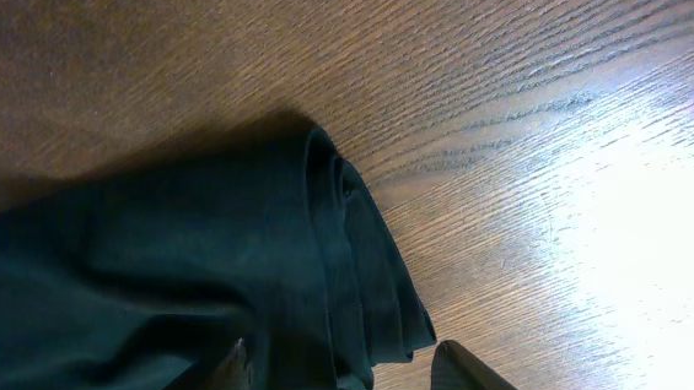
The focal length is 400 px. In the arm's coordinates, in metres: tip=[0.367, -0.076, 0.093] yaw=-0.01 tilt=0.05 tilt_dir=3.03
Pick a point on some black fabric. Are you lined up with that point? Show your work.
Black fabric: at (183, 256)
Spot straight below the gripper: (349, 214)
Offset right in the image ≈ -0.075 m
Offset up in the image ≈ -0.022 m
Image right, in the arm's axes = (cos(yaw), sin(yaw)) = (cos(-0.01), sin(-0.01)) = (1.000, -0.010)
Image up, in the arm's axes = (-sin(yaw), cos(yaw)) = (0.010, 1.000)
Move = offset right · image right + offset up · image up = -0.075 · (1.000, -0.010) + (-0.022) · (0.010, 1.000) = (-0.075, -0.021) m
Goal = tip + move = (0.367, -0.076) + (-0.075, -0.021) = (0.292, -0.097) m
Distance to move = √((-0.075)² + (-0.021)²) = 0.078 m
Lined up (within 0.02 m)? 0.078 ≥ 0.02, so no
